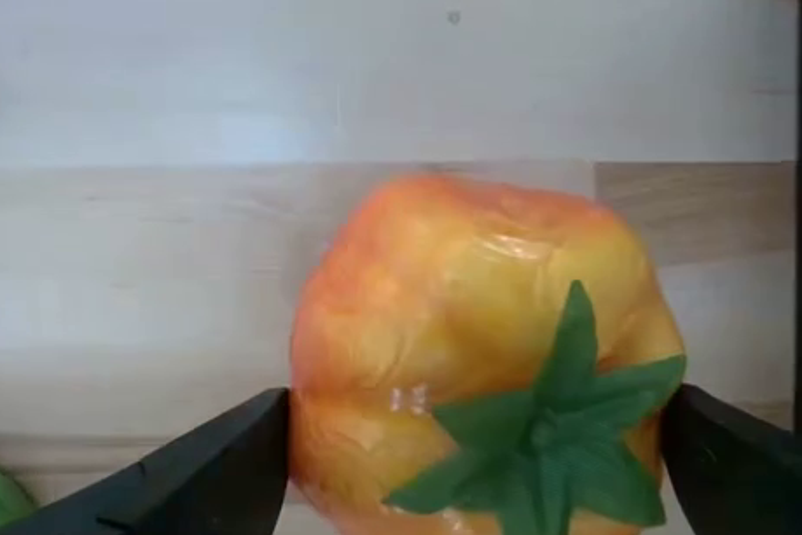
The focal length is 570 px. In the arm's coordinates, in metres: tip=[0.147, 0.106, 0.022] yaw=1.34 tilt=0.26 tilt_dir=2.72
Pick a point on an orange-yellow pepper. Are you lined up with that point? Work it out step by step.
Orange-yellow pepper: at (469, 378)
Spot straight below the gripper: (479, 414)
Gap right in the picture ≈ -0.003 m
Gap up in the picture ≈ 0.010 m
Picture right, in the arm's axes = (cos(yaw), sin(yaw)) = (cos(1.34), sin(1.34)) = (0.229, 0.973)
Picture up, in the arm's axes = (-sin(yaw), cos(yaw)) = (-0.973, 0.229)
Move = gap right · picture right + gap up · picture up = -0.003 · (0.229, 0.973) + 0.010 · (-0.973, 0.229) = (-0.010, -0.001) m
Target = tip + move = (0.147, 0.106) + (-0.010, -0.001) = (0.137, 0.105) m
Length of the move = √((-0.010)² + (-0.001)²) = 0.010 m
Lined up (within 0.02 m)? 0.010 < 0.02, so yes
